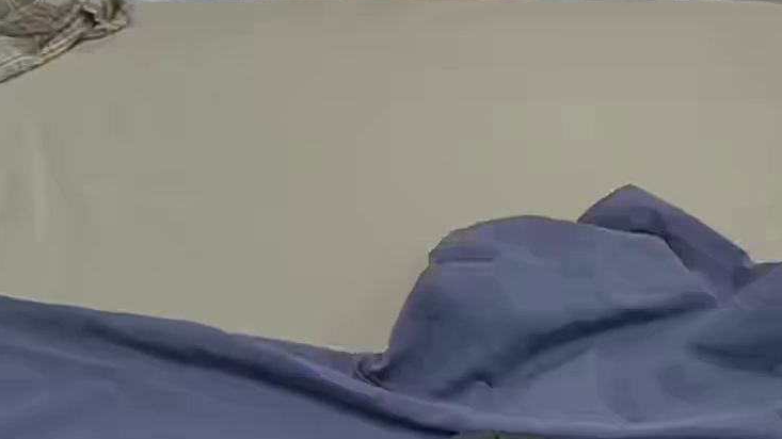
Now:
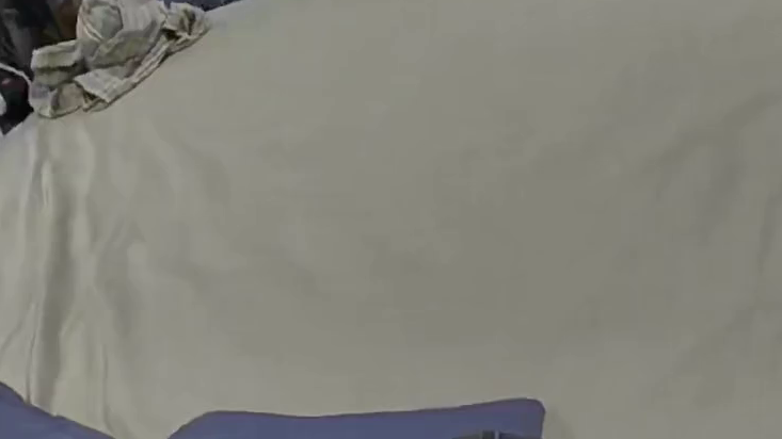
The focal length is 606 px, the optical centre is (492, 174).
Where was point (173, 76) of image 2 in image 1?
[79, 67]
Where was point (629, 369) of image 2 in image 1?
out of view
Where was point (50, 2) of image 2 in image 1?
out of view
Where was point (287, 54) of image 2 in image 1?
[205, 85]
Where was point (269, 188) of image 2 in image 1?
[143, 276]
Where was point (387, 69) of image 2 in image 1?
[315, 146]
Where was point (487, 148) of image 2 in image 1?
hidden
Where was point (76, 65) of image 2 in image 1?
out of view
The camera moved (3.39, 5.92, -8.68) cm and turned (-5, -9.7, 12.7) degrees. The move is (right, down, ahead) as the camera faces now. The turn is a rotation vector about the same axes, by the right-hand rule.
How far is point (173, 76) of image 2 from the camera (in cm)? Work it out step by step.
Same point in image 1: (79, 67)
Lens distortion: too large to triangulate
Estimated depth ≈ 83.0 cm
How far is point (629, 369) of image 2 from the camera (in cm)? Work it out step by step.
Same point in image 1: out of view, so can't triangulate
Estimated depth ≈ 23.3 cm
